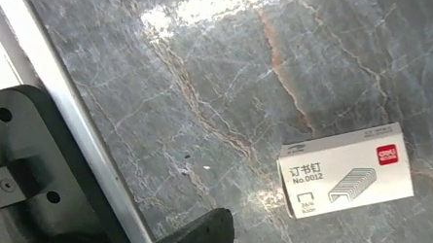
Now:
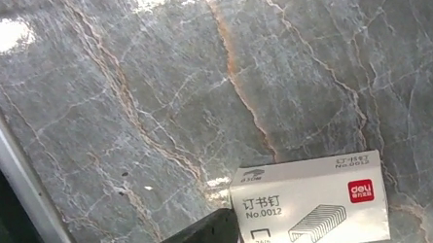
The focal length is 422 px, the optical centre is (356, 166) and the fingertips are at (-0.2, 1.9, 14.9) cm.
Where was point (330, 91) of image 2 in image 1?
[356, 75]
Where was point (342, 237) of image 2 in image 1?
[373, 196]
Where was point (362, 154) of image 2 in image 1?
[385, 126]
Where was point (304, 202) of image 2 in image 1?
[340, 167]
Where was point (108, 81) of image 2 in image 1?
[174, 78]
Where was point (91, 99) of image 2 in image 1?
[161, 94]
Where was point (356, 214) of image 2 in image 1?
[384, 174]
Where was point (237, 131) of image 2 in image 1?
[281, 114]
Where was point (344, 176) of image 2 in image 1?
[372, 143]
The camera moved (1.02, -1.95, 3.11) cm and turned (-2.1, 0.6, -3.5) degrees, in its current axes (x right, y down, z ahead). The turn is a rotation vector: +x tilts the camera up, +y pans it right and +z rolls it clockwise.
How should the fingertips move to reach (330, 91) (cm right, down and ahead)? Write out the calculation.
In image 1: (356, 75)
Lens distortion: small
Corrected for the turn = (356, 75) rotated by (2.1, -0.6, 3.5) degrees = (358, 59)
Disparity in y = 59 - 91 = -32 px
Pixels from centre = 59 - 166 = -107 px
Depth = (focal length * move down - pixels from centre * move ahead) / disparity = (422 * (-1.95) - (-107) * 3.11) / (-32) = (-822.9 - (-332.77)) / (-32) = -490.13 / (-32) = 15.3 cm
Right of the camera = (x - centre x) * depth / focal length = (330 - 356) * 15.3 / 422 = -0.9 cm
Down from the camera = (y - centre y) * depth / focal length = (91 - 166) * 15.3 / 422 = -2.7 cm
From the fingertips = (right, down, depth) - fingertips = (-0.9, -2.7, 15.3) - (-0.2, 1.9, 14.9) = (-0.7, -4.6, 0.4) cm
Would the fingertips close on that exact spot? no
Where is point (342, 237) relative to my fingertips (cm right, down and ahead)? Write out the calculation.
In image 1: (373, 196)
Lens distortion: small
Corrected for the turn = (373, 196) rotated by (2.1, -0.6, 3.5) degrees = (367, 181)
Disparity in y = 181 - 237 = -56 px
Pixels from centre = 181 - 166 = 15 px
Depth = (focal length * move down - pixels from centre * move ahead) / disparity = (422 * (-1.95) - 15 * 3.11) / (-56) = (-822.9 - 46.65) / (-56) = -869.55 / (-56) = 15.5 cm
Right of the camera = (x - centre x) * depth / focal length = (342 - 356) * 15.5 / 422 = -0.5 cm
Down from the camera = (y - centre y) * depth / focal length = (237 - 166) * 15.5 / 422 = 2.6 cm
From the fingertips = (right, down, depth) - fingertips = (-0.5, 2.6, 15.5) - (-0.2, 1.9, 14.9) = (-0.3, 0.7, 0.6) cm
Would the fingertips close on that exact spot? yes
